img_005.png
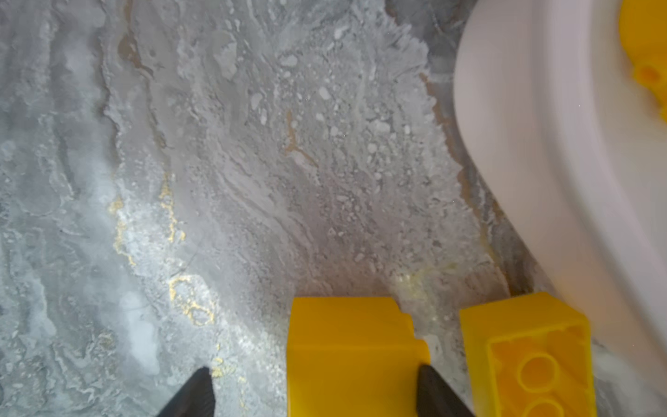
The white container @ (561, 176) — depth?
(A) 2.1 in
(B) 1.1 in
A

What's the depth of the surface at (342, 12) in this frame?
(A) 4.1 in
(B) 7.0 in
A

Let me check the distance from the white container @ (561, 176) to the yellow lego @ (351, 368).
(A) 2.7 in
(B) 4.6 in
A

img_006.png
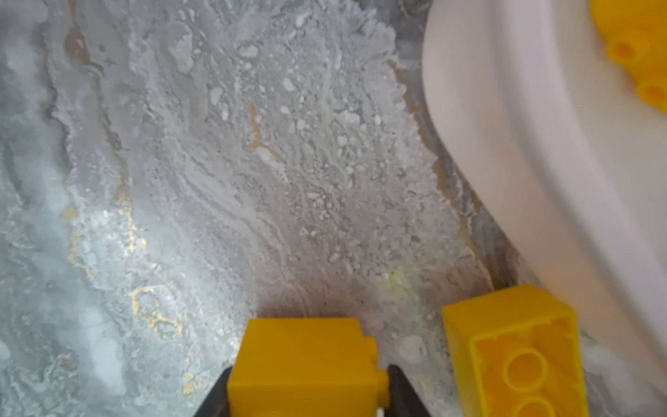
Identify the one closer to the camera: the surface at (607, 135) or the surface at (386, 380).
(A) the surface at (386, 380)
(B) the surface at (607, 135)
A

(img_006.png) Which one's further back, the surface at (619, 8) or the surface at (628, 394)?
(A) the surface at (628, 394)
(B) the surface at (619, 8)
A

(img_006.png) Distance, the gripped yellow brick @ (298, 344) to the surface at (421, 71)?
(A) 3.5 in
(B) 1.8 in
A

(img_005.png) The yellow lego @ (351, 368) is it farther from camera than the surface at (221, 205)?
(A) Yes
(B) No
B

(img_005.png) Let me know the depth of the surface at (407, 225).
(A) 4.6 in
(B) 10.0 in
A

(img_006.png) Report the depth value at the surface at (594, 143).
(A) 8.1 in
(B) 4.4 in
B

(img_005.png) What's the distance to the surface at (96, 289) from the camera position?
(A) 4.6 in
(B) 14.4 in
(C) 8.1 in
A

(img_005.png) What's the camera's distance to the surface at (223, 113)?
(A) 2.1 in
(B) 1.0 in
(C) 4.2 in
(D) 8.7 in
C

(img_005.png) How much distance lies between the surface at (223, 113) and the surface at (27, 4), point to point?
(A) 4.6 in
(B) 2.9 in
B

